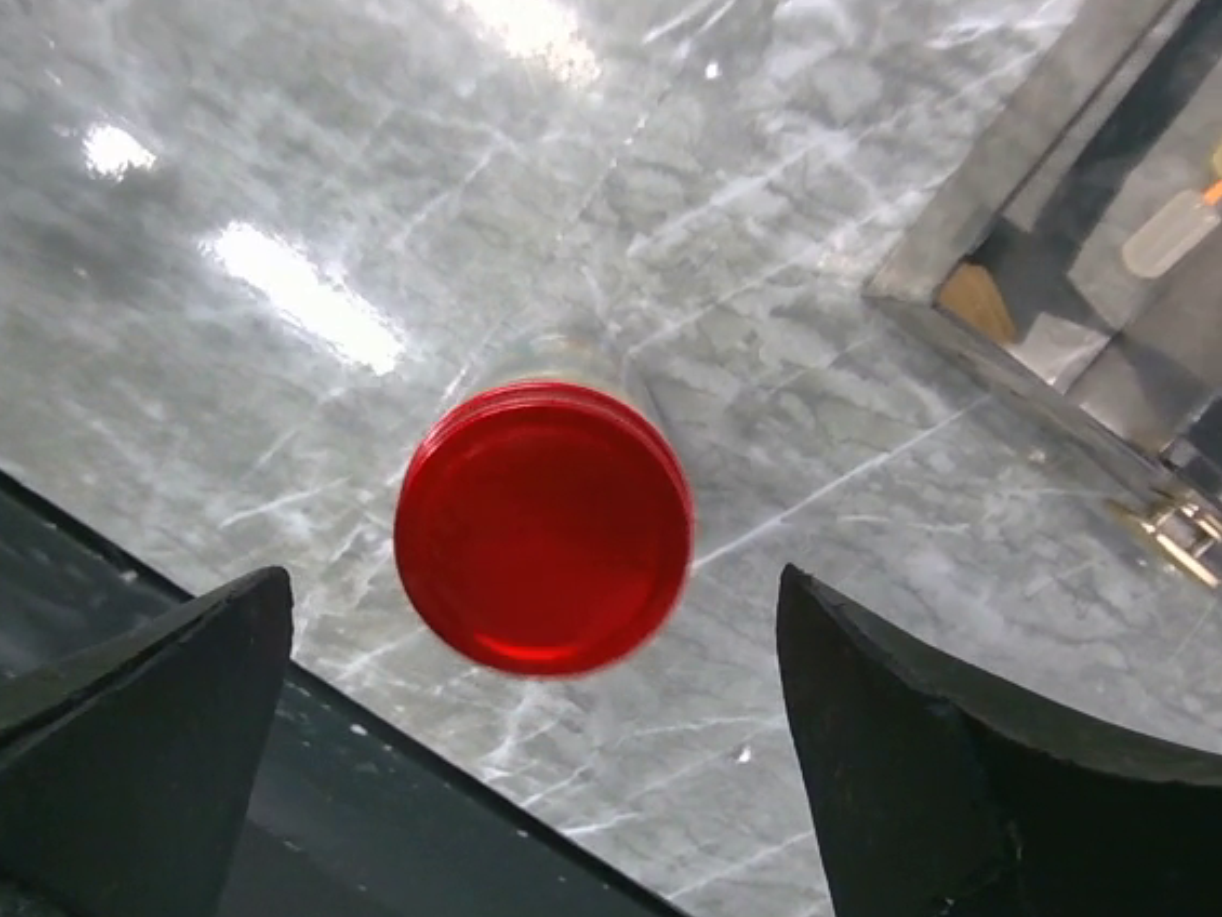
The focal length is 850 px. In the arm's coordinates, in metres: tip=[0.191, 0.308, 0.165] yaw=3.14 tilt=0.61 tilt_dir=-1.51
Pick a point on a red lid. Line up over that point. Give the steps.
Red lid: pixel (546, 500)
Spot straight below the gripper: (540, 541)
Offset right in the image ≈ 0.001 m
Offset up in the image ≈ 0.008 m
Image right, in the arm's axes = (cos(yaw), sin(yaw)) = (cos(3.14), sin(3.14)) = (-1.000, 0.002)
Image up, in the arm's axes = (-sin(yaw), cos(yaw)) = (-0.002, -1.000)
Move = offset right × image right + offset up × image up = 0.001 × (-1.000, 0.002) + 0.008 × (-0.002, -1.000) = (-0.001, -0.008) m
Target = tip + move = (0.191, 0.308) + (-0.001, -0.008) = (0.190, 0.300) m
Distance to move = √((-0.001)² + (-0.008)²) = 0.008 m
Lined up already (within 0.02 m)? 0.008 < 0.02, so yes
